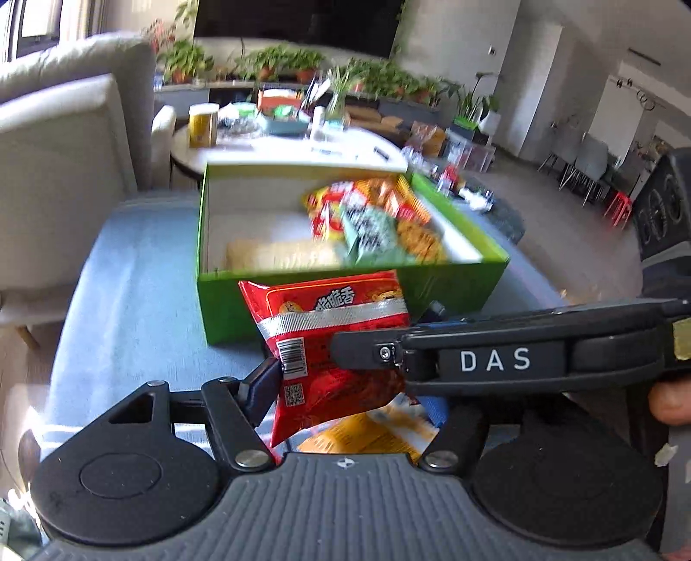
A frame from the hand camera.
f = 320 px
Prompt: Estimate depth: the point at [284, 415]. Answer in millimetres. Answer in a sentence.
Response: From the viewpoint of this photo, the point at [284, 415] is 150 millimetres away.

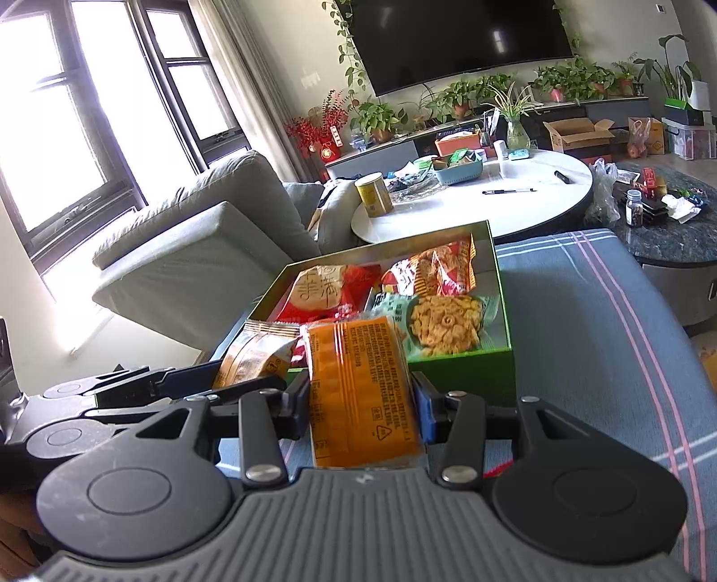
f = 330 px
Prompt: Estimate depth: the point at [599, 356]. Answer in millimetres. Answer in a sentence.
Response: From the viewpoint of this photo, the point at [599, 356] is 227 millimetres away.

